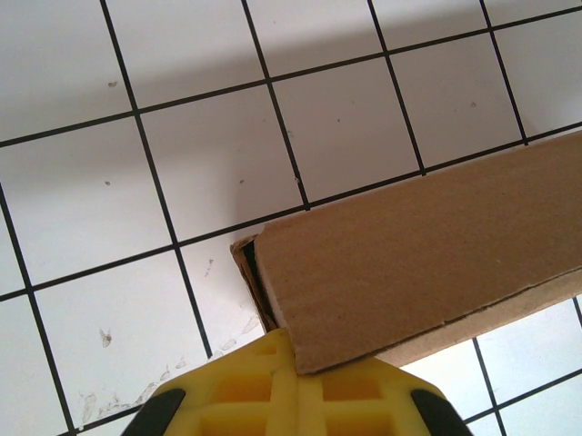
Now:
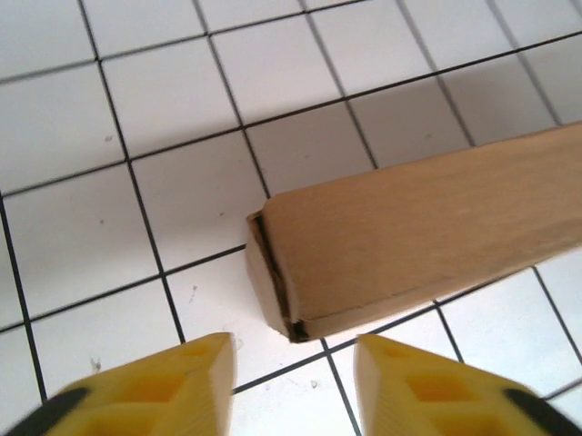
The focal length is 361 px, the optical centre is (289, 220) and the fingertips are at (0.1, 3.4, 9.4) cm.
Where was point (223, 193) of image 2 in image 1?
[244, 157]
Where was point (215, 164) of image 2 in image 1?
[236, 123]
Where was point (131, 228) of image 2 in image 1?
[140, 192]
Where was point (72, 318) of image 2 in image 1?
[78, 289]
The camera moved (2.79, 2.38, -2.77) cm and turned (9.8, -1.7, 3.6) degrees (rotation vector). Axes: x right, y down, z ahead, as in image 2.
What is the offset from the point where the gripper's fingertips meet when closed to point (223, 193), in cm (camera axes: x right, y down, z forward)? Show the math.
In image 1: (244, 157)
Lens distortion: small
With the camera's turn undone = (244, 157) rotated by (-9.8, 1.7, -3.6) degrees = (254, 222)
Shift in x = 254 − 223 = 31 px
Pixels from centre = 254 − 289 = -35 px
Depth = (focal length × move right − pixels from centre × move ahead) / shift = (361 × 2.79 − (-35) × (-2.77)) / 31 = (1007.19 − 96.95) / 31 = 910.24 / 31 = 29.4 cm
Right of the camera = (x − centre x) × depth / focal length = (223 − 289) × 29.4 / 361 = -5.4 cm
Down from the camera = (y − centre y) × depth / focal length = (193 − 220) × 29.4 / 361 = -2.2 cm
From the fingertips = (right, down, depth) − fingertips = (-5.4, -2.2, 29.4) − (0.1, 3.4, 9.4) = (-5.5, -5.6, 20.0) cm
If I closed now, would that point be between the fingertips? no
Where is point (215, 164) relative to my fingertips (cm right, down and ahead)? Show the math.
In image 1: (236, 123)
Lens distortion: small
With the camera's turn undone = (236, 123) rotated by (-9.8, 1.7, -3.6) degrees = (244, 190)
Shift in x = 244 − 215 = 29 px
Pixels from centre = 244 − 289 = -45 px
Depth = (focal length × move right − pixels from centre × move ahead) / shift = (361 × 2.79 − (-45) × (-2.77)) / 29 = (1007.19 − 124.65) / 29 = 882.54 / 29 = 30.4 cm
Right of the camera = (x − centre x) × depth / focal length = (215 − 289) × 30.4 / 361 = -6.2 cm
Down from the camera = (y − centre y) × depth / focal length = (164 − 220) × 30.4 / 361 = -4.7 cm
From the fingertips = (right, down, depth) − fingertips = (-6.2, -4.7, 30.4) − (0.1, 3.4, 9.4) = (-6.3, -8.1, 21.0) cm
If I closed now, would that point be between the fingertips? no
